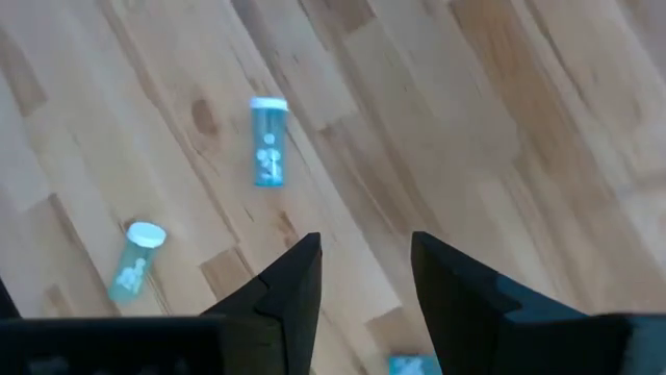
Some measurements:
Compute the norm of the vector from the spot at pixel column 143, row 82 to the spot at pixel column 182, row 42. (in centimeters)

4.7 centimetres

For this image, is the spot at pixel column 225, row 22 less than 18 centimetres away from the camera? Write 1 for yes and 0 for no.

0

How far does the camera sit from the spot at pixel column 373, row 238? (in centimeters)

25.1 centimetres

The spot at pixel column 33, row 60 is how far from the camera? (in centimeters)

28.7 centimetres

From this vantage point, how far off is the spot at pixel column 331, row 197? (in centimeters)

25.4 centimetres

